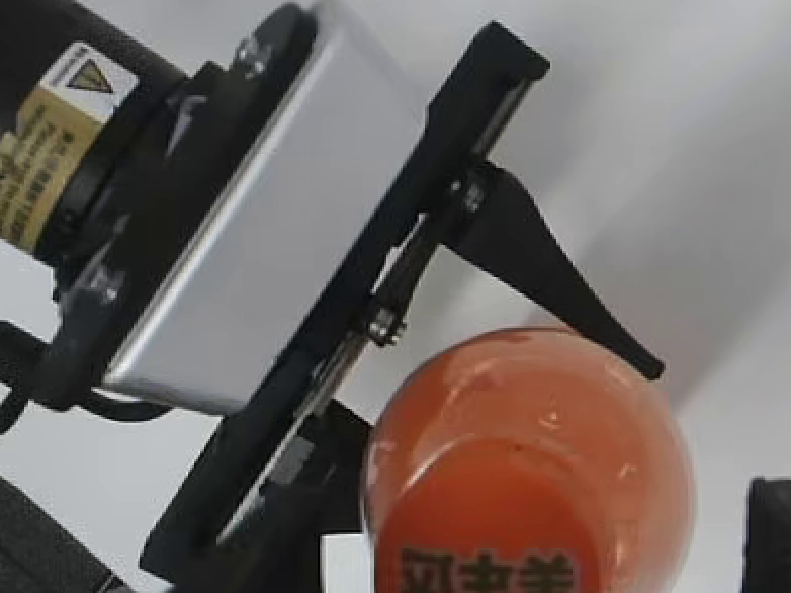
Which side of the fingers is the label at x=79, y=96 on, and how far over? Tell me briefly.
The left/right gap between the gripper fingers and the label at x=79, y=96 measures 0.093 m left.
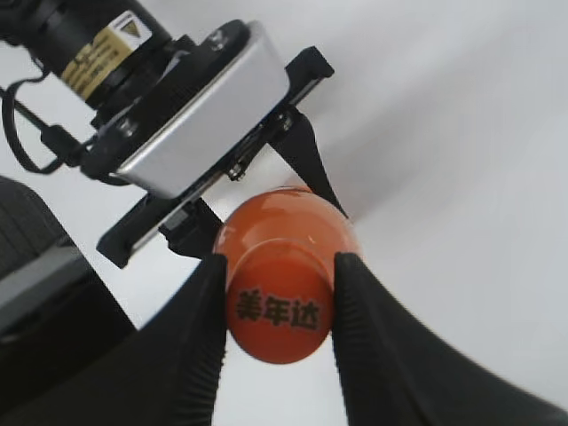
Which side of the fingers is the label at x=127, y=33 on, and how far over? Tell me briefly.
The left/right gap between the gripper fingers and the label at x=127, y=33 measures 0.067 m left.
